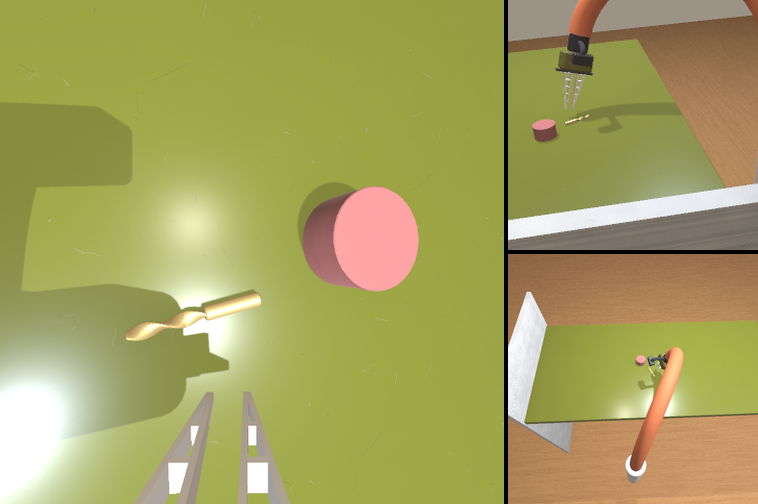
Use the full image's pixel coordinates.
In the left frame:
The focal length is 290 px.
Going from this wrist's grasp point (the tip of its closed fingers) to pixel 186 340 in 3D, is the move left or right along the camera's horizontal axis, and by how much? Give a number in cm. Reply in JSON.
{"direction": "left", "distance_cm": 2.3}

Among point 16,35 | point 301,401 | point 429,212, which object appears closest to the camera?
point 16,35

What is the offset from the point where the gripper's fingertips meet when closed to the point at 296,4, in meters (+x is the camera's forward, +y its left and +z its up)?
(0.040, -0.036, 0.208)

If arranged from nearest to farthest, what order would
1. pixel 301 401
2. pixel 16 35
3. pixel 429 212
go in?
1. pixel 16 35
2. pixel 301 401
3. pixel 429 212

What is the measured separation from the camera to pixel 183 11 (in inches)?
5.79

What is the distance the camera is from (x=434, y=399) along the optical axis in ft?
0.645

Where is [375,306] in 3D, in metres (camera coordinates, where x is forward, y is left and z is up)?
(0.182, -0.078, -0.034)

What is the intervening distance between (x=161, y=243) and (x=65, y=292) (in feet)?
0.151

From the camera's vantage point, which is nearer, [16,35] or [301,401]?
[16,35]

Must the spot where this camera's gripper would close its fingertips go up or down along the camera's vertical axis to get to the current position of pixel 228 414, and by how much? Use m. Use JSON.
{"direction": "down", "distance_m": 0.021}

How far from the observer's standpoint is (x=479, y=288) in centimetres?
21.3

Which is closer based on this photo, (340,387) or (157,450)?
(157,450)

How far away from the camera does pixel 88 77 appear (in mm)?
132

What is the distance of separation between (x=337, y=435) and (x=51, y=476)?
14.6 centimetres

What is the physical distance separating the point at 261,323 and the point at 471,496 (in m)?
0.208

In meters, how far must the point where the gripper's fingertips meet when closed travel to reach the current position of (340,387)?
0.079

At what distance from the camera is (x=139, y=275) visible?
13.8 cm

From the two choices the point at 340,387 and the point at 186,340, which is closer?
the point at 186,340

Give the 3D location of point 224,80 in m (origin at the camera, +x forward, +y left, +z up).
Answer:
(0.153, 0.014, 0.091)

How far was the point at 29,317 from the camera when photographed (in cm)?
12.4

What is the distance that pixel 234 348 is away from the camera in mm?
152

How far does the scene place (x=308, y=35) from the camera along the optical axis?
0.559ft

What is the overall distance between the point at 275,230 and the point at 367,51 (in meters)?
0.132

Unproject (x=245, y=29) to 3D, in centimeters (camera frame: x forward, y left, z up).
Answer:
(15.8, 0.4, 12.1)

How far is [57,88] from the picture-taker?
128 mm

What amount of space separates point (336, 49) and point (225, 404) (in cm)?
21.4

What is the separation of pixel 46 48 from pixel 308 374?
0.672ft
